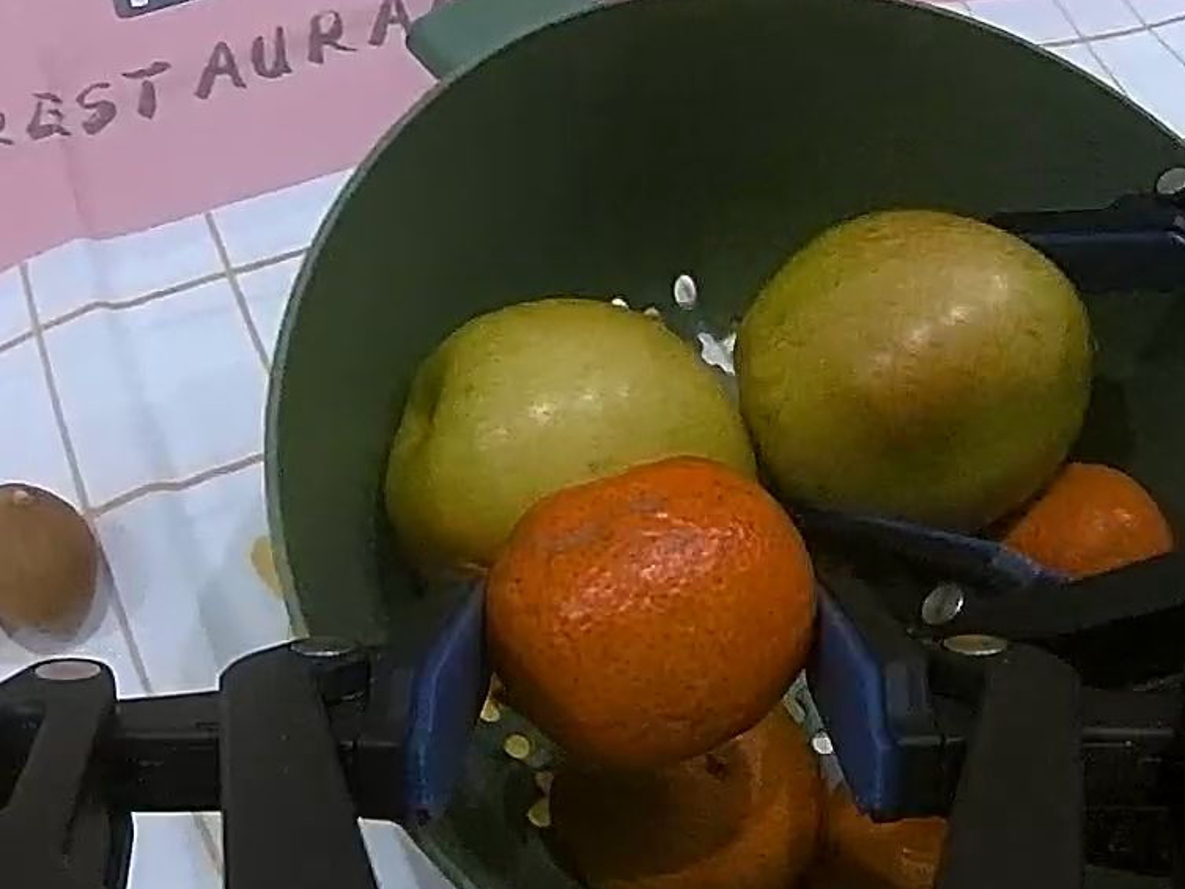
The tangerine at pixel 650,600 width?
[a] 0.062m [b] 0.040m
b
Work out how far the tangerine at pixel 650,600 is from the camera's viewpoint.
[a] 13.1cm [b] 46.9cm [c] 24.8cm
a
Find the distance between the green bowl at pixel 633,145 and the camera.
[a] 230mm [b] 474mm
a
